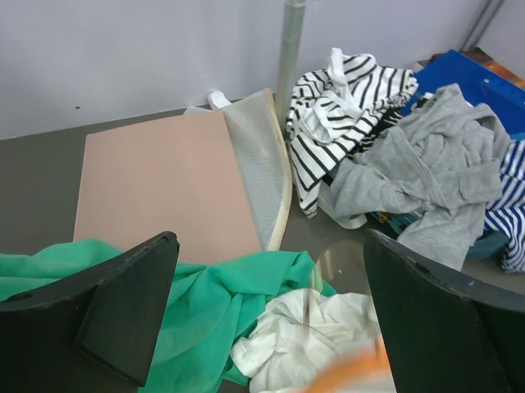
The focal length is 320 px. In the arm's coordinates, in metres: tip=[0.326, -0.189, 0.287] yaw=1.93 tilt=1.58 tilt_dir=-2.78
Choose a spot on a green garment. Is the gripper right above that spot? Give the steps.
Green garment: at (216, 302)
Going straight down, the gripper lands at: (249, 364)
Gap right in the image ≈ -0.037 m
Gap up in the image ≈ 0.046 m
Image right, in the arm's axes = (cos(yaw), sin(yaw)) = (cos(1.93), sin(1.93)) = (-0.352, 0.936)
Image up, in the arm's axes = (-sin(yaw), cos(yaw)) = (-0.936, -0.352)
Move = gap right × image right + gap up × image up = -0.037 × (-0.352, 0.936) + 0.046 × (-0.936, -0.352) = (-0.030, -0.051) m
New position = tip + move = (0.326, -0.189) + (-0.030, -0.051) = (0.296, -0.240) m
Length of the move = √((-0.030)² + (-0.051)²) = 0.059 m
Lined up (within 0.02 m)? 0.059 ≥ 0.02, so no
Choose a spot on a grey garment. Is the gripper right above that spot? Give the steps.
Grey garment: at (432, 165)
Going straight down, the gripper lands at: (249, 364)
Gap right in the image ≈ 0.212 m
Gap up in the image ≈ 0.204 m
Image right, in the arm's axes = (cos(yaw), sin(yaw)) = (cos(1.93), sin(1.93)) = (-0.352, 0.936)
Image up, in the arm's axes = (-sin(yaw), cos(yaw)) = (-0.936, -0.352)
Move = gap right × image right + gap up × image up = 0.212 × (-0.352, 0.936) + 0.204 × (-0.936, -0.352) = (-0.266, 0.127) m
New position = tip + move = (0.326, -0.189) + (-0.266, 0.127) = (0.060, -0.062) m
Length of the move = √((-0.266)² + 0.127²) = 0.295 m
Lined up (within 0.02 m)? 0.295 ≥ 0.02, so no
